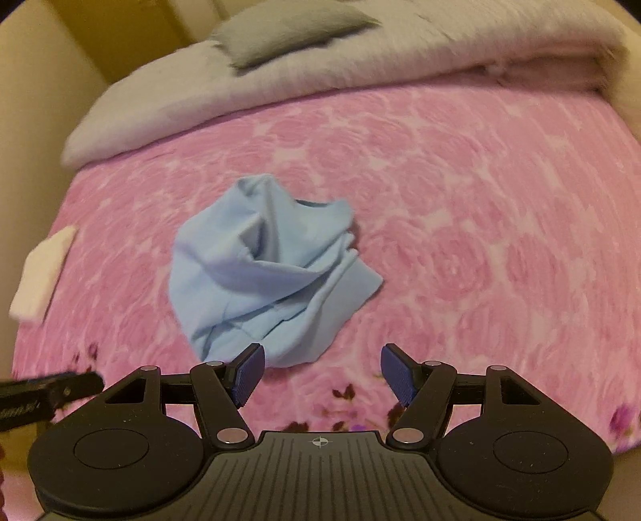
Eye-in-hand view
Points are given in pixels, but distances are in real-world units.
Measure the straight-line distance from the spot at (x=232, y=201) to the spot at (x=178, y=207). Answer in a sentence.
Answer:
I get 308 millimetres.
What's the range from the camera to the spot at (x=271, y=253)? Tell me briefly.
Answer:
Somewhere near 399 millimetres.
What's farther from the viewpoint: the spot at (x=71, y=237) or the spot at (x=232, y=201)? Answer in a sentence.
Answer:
I think the spot at (x=71, y=237).
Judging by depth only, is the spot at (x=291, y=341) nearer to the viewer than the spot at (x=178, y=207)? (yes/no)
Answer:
yes
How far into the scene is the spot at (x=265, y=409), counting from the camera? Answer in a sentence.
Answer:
I'd say 398 millimetres.
